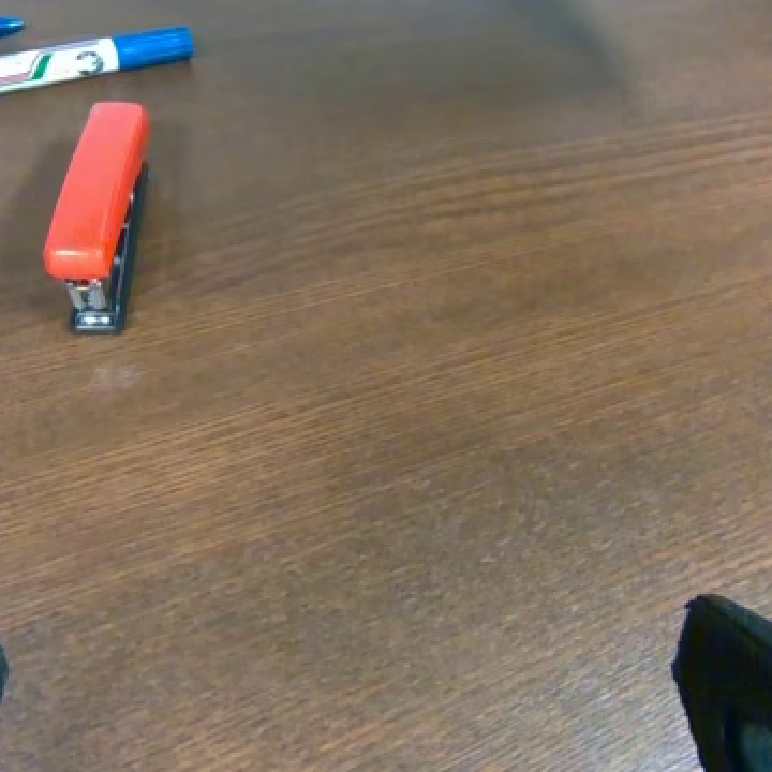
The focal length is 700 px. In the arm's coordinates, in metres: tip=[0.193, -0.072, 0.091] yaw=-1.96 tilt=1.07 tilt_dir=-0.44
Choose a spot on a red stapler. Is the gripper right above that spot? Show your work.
Red stapler: pixel (93, 234)
Going straight down, the gripper lands at: (306, 747)
Gap right in the image ≈ -0.076 m
Gap up in the image ≈ 0.140 m
Image right, in the arm's axes = (cos(yaw), sin(yaw)) = (cos(-1.96), sin(-1.96)) = (-0.379, -0.925)
Image up, in the arm's axes = (-sin(yaw), cos(yaw)) = (0.925, -0.379)
Move = gap right × image right + gap up × image up = -0.076 × (-0.379, -0.925) + 0.140 × (0.925, -0.379) = (0.158, 0.017) m
Goal = tip + move = (0.193, -0.072) + (0.158, 0.017) = (0.351, -0.055) m
Length of the move = √(0.158² + 0.017²) = 0.159 m
Lined up (within 0.02 m)? 0.159 ≥ 0.02, so no
